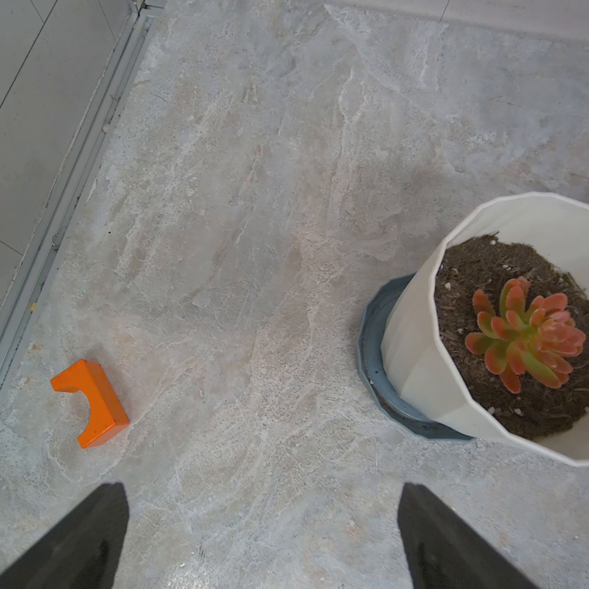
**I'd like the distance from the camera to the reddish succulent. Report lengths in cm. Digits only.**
19.2

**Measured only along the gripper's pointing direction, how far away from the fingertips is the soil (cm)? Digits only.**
15.2

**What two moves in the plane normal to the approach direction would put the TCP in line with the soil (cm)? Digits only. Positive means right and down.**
(+15.1, -1.3)

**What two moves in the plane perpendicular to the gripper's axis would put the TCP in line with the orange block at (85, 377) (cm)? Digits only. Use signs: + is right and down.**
(-14.4, +7.7)

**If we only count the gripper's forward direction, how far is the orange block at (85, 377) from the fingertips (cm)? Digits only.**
15.2

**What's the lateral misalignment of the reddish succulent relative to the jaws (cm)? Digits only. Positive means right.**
+15.4

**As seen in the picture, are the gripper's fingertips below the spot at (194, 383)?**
yes

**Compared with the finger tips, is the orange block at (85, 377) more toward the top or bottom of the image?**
top

